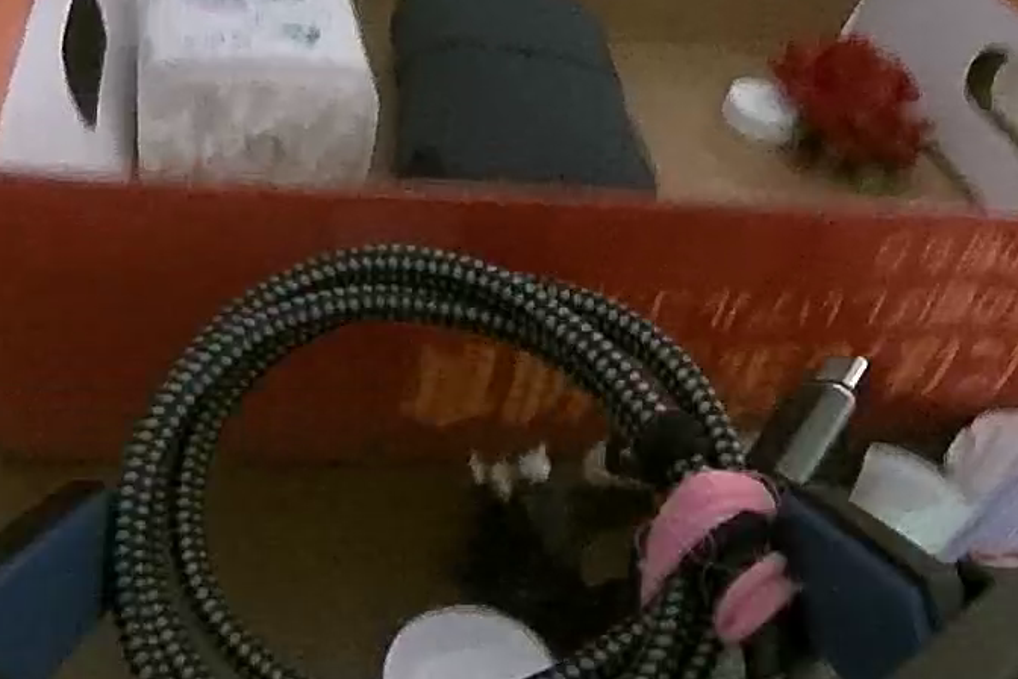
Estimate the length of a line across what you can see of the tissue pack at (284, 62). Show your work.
True span ~ 6.1 cm
Endpoints: (138, 62), (368, 62)
Span in the image = 368 - 138 = 230 px
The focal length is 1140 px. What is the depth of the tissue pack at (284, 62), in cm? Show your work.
Distance = focal length * true span / span in the image = 1140 * 6.1 / 230 = 30.2 cm
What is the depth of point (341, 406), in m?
0.22
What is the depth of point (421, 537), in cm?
22.6
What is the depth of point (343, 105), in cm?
29.7
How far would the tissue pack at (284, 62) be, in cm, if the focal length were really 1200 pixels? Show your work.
Distance = focal length * true span / span in the image = 1200 * 6.1 / 230 = 31.8 cm
